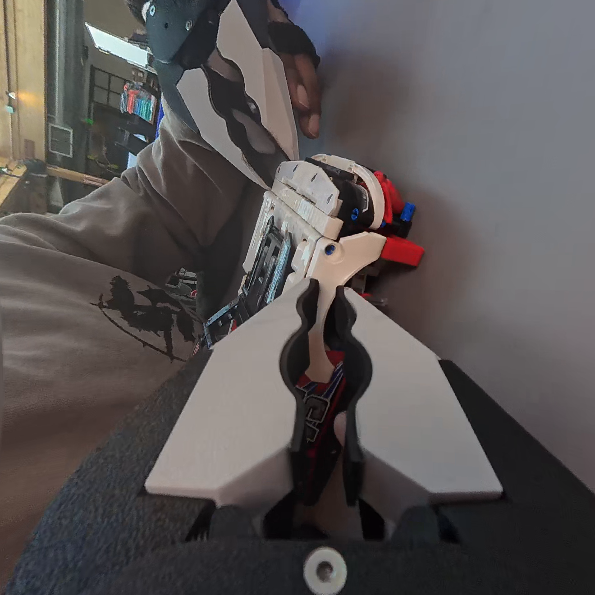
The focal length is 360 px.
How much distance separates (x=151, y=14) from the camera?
0.884ft

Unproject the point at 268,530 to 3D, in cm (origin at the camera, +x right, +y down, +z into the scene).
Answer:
(-1.5, 13.3, 20.1)

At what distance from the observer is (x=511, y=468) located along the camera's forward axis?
2.45 inches

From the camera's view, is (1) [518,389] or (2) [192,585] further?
(1) [518,389]

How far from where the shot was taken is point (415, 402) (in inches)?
3.06

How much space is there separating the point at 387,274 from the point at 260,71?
14.1cm

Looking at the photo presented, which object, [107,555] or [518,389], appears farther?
[518,389]

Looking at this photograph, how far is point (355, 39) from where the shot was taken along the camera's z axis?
0.844 feet

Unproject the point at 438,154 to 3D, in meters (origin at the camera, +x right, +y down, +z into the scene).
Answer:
(0.065, -0.064, 0.163)

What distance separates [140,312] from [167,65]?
0.226 metres

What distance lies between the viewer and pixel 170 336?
383 millimetres

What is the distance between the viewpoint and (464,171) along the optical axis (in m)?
0.148

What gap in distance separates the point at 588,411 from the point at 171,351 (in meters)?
0.342

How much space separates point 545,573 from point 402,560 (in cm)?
2.2

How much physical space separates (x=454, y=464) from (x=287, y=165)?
17.8cm

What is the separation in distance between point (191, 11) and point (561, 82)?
8.84 inches

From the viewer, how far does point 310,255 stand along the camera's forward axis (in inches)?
6.22

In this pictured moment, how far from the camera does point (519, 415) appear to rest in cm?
10.8

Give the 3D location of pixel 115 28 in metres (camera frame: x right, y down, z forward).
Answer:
(-2.397, -3.577, 5.359)

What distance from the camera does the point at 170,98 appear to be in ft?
0.883
